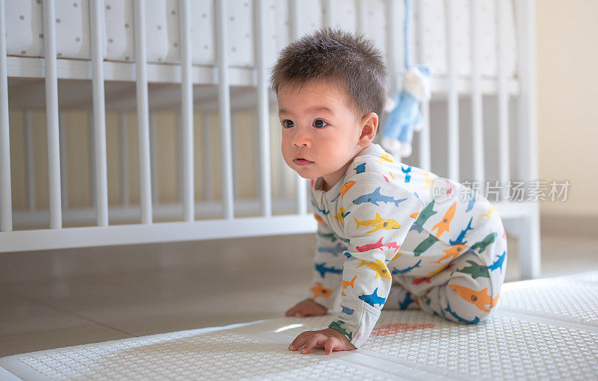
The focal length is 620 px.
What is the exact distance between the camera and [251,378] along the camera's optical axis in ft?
2.38

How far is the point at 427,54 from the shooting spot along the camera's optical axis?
4.69ft

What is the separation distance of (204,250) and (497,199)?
0.90m

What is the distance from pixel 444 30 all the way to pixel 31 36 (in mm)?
902

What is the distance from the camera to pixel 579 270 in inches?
62.3

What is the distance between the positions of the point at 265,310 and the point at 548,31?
1.95m

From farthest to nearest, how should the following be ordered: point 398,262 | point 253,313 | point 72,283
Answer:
point 72,283 > point 253,313 > point 398,262

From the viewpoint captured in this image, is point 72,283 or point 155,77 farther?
point 72,283

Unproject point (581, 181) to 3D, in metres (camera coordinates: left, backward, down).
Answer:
(-1.12, -2.46, -0.03)

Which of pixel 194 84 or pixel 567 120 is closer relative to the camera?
pixel 194 84

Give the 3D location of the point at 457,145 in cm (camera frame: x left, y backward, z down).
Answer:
(-40, -157, -11)

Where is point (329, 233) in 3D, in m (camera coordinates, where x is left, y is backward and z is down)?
(-0.05, -1.10, 0.08)

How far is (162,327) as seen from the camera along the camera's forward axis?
1090 millimetres

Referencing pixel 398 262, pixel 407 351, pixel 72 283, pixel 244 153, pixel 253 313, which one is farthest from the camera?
pixel 244 153

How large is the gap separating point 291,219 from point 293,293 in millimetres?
230

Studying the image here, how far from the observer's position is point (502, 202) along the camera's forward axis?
1.49 meters

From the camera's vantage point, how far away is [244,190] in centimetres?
252

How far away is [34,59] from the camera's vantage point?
1.04 metres

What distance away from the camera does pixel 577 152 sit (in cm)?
247

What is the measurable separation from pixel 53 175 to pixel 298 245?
3.83ft

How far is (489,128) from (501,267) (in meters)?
0.75

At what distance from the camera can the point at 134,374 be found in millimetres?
752

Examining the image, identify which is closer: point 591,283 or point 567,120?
point 591,283
